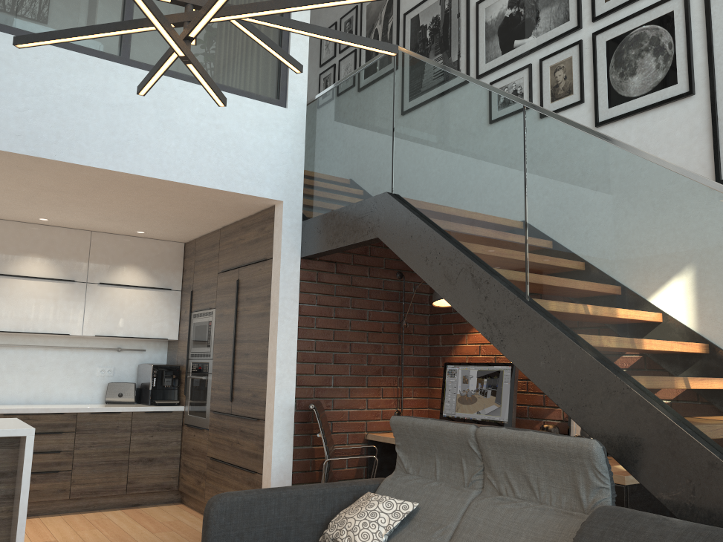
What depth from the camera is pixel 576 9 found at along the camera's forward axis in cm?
439

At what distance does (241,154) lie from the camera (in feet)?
15.1

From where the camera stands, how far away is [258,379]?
15.6 feet

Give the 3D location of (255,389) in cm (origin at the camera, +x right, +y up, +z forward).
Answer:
(-77, -86, 480)

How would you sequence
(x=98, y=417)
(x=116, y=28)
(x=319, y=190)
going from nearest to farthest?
(x=116, y=28) → (x=319, y=190) → (x=98, y=417)

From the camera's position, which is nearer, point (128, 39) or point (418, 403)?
point (128, 39)

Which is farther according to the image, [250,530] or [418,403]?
[418,403]

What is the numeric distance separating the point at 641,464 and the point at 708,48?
7.95ft

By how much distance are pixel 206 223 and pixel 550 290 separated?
11.3 ft

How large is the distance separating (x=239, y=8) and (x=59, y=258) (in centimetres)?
480

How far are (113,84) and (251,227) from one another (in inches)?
58.5

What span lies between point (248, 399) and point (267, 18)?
3549 mm

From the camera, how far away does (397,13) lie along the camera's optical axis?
617cm

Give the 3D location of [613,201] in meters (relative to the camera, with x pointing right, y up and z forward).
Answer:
(1.02, 0.28, 2.66)

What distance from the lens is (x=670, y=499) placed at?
2.30 meters

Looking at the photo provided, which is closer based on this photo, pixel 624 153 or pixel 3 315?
pixel 624 153

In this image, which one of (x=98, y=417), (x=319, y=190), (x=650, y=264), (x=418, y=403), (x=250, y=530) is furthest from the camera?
(x=98, y=417)

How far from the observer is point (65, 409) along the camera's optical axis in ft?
17.8

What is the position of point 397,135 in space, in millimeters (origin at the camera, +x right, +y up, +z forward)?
(216, 822, 3984)

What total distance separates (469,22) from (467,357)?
2687 mm

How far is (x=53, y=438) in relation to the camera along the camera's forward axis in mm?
5380

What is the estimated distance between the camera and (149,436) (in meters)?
5.80

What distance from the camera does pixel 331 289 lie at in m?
4.88
